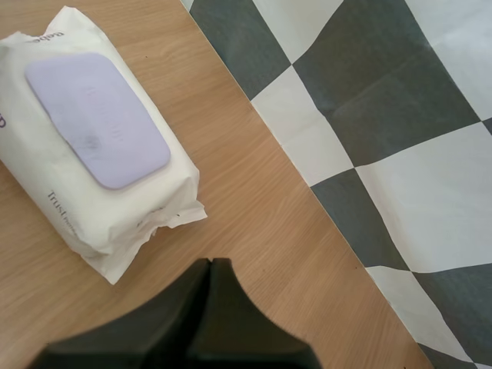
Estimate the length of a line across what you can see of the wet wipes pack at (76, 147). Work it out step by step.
Physical span: about 12.0 cm
Edges: (22, 186), (148, 97)
Span in the image = sqrt((148 - 22)^2 + (186 - 97)^2) = 154 px
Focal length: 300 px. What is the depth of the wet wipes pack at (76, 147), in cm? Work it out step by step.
Distance = focal length * physical span / span in the image = 300 * 12.0 / 154 = 23.4 cm
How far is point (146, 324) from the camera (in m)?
0.062
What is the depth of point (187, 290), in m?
0.085
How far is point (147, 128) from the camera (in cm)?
24.6
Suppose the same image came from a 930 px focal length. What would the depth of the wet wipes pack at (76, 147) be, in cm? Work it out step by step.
Distance = focal length * physical span / span in the image = 930 * 12.0 / 154 = 72.5 cm
